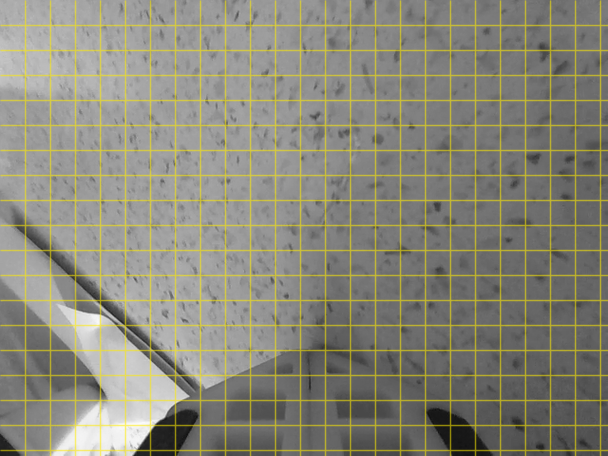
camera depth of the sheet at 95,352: 17.9 centimetres
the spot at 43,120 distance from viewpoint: 17.4 centimetres
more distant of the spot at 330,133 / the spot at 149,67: The spot at 149,67
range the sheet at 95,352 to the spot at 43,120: 11.4 centimetres
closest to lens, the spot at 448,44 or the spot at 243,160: The spot at 448,44
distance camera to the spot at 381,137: 7.3 centimetres
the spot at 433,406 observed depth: 6.4 centimetres
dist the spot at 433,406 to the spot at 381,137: 5.0 centimetres
